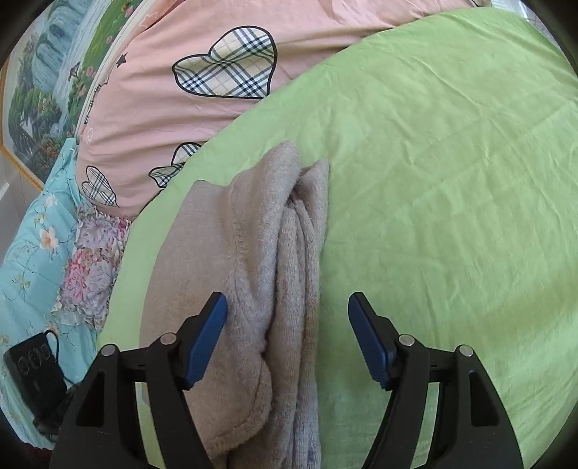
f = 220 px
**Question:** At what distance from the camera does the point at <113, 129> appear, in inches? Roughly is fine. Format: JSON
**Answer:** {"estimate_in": 15}

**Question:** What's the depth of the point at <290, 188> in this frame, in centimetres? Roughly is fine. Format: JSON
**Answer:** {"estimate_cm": 18}

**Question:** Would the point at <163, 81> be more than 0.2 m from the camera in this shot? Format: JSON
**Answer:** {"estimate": true}

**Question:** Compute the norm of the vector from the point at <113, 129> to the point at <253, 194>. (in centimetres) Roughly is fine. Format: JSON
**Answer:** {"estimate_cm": 50}

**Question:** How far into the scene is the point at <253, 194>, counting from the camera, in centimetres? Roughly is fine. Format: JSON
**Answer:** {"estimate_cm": 18}

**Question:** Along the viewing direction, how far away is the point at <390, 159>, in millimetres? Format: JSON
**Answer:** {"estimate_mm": 167}

